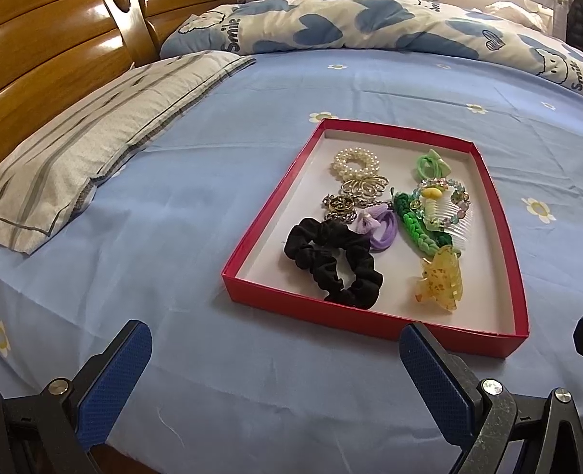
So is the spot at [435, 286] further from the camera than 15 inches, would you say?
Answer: Nope
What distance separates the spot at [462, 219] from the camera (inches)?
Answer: 9.5 inches
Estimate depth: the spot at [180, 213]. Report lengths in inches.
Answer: 11.7 inches
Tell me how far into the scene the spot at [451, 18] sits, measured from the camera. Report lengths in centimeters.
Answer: 69.6 centimeters
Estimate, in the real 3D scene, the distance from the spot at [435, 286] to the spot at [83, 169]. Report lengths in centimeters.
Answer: 44.6 centimeters
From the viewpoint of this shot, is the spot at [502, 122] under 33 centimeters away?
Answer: Nope
